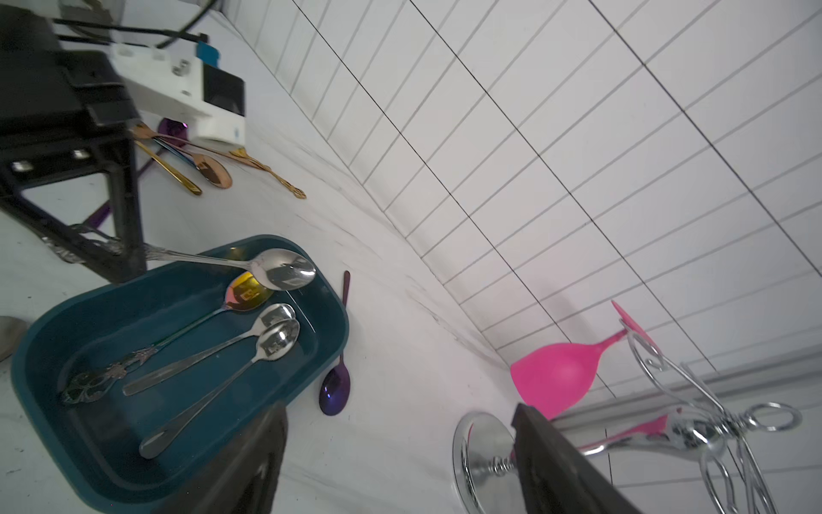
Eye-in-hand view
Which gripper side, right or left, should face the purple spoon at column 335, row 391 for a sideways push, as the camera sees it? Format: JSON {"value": "left"}
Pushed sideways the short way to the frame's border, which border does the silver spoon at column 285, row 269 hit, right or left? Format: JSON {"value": "left"}
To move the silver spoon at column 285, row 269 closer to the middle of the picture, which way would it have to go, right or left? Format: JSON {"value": "right"}
